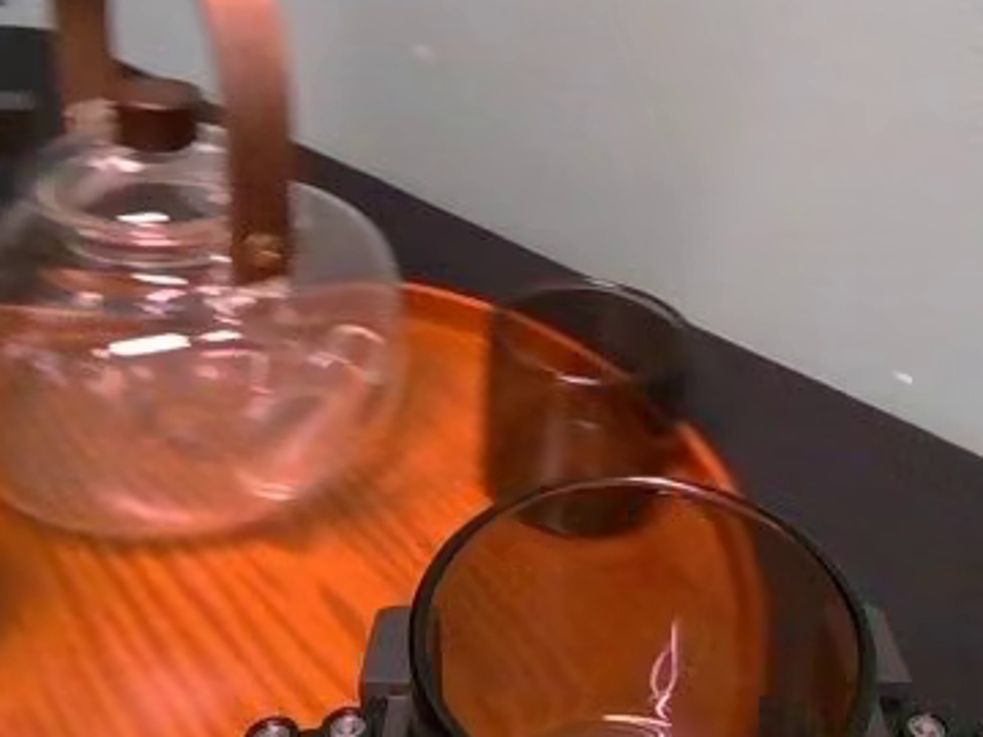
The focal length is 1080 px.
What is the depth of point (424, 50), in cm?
56.6
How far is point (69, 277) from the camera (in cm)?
30.0
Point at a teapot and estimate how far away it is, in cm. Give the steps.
Position in the image: (162, 334)
Endpoints: (36, 168), (398, 282)
Apparent size = √((398 - 36)² + (282 - 168)²) = 380 px
Physical size ≈ 11.2 cm
Distance from the camera = focal length × physical size / apparent size = 1080 × 11.2 / 380 = 31.8 cm
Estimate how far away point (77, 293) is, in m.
0.297
